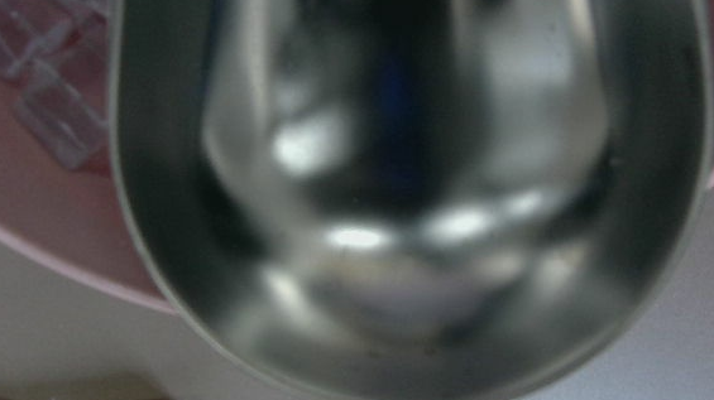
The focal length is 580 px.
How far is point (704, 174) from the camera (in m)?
0.110
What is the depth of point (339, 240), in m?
0.113
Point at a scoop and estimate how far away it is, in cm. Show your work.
Pixel: (411, 148)
Edge pixels: (130, 227), (684, 227)
Span in the image = 684 − 130 = 554 px
Physical span ≈ 10.2 cm
Distance = focal length × physical span / span in the image = 580 × 10.2 / 554 = 10.7 cm
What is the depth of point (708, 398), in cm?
27.3
